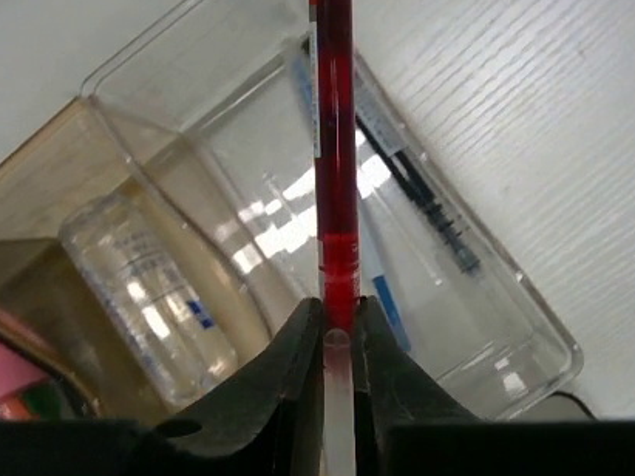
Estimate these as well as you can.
Estimate the distance between the camera and the spot at pixel <488, 187>.
0.234 metres

Is the spot at pixel <553, 181> in excess of 0.3 metres from the lens?
Nope

Camera-to-spot at pixel <42, 333> range?
0.261 metres

Depth to the spot at pixel <438, 181>, please.
0.235 metres

What's the camera depth reading for the spot at pixel <603, 294>?
0.223 metres

So how far is the spot at pixel <603, 294> from the spot at pixel <42, 333>?
0.225 metres

Which is at a greater distance from the camera, the spot at pixel <332, 0> or the spot at pixel <155, 82>?
The spot at pixel <155, 82>

